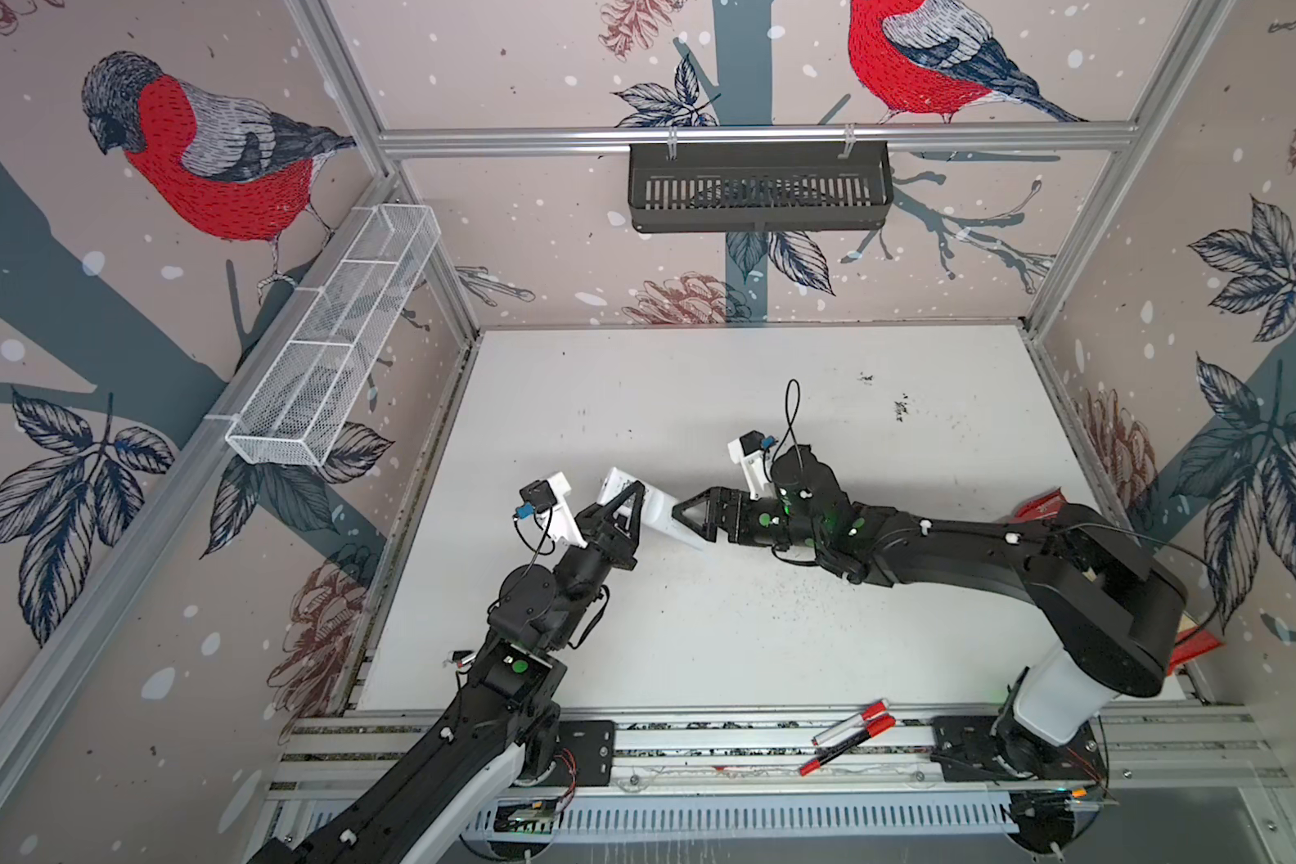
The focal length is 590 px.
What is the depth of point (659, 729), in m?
0.78
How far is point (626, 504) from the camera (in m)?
0.74
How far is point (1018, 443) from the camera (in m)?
1.06
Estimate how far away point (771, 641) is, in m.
0.85
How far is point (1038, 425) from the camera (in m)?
1.08
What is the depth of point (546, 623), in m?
0.60
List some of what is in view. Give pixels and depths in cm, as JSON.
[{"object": "aluminium base rail", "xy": [780, 777], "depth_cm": 73.5}]
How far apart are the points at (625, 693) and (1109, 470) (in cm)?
89.2
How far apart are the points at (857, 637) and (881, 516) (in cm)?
28.5
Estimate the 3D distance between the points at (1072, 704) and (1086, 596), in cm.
16.9
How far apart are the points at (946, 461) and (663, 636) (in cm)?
55.8
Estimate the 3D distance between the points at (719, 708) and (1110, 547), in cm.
54.7
